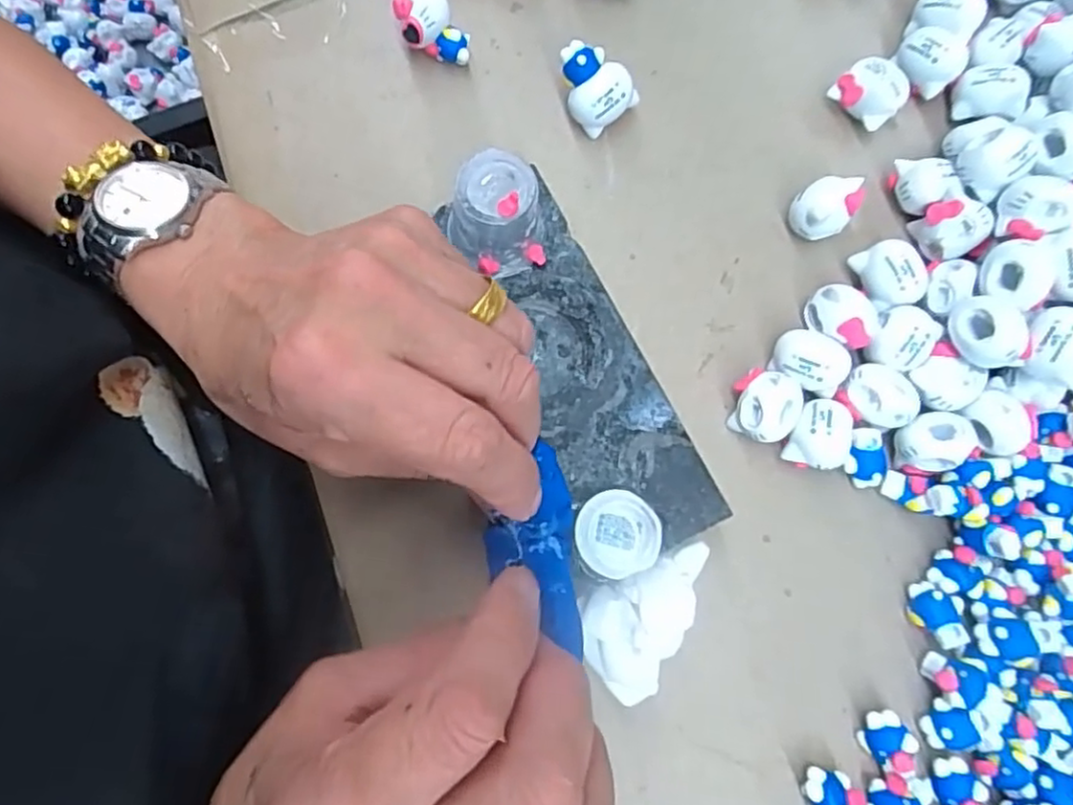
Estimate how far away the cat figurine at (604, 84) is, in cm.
26.6
